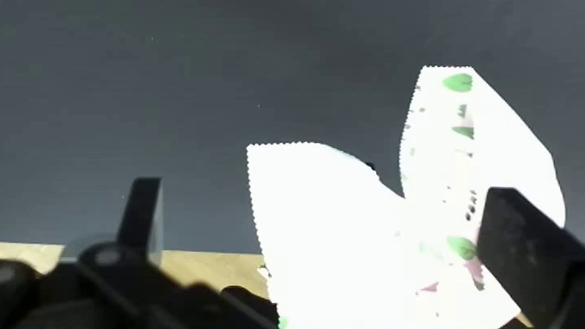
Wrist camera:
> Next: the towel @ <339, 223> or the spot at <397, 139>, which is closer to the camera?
the towel @ <339, 223>
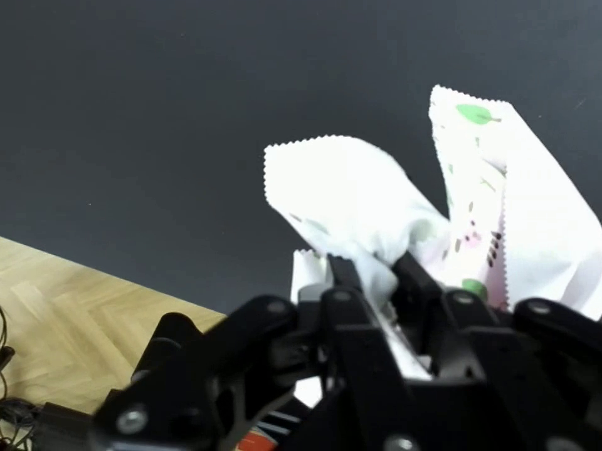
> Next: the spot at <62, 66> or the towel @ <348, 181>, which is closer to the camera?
the towel @ <348, 181>
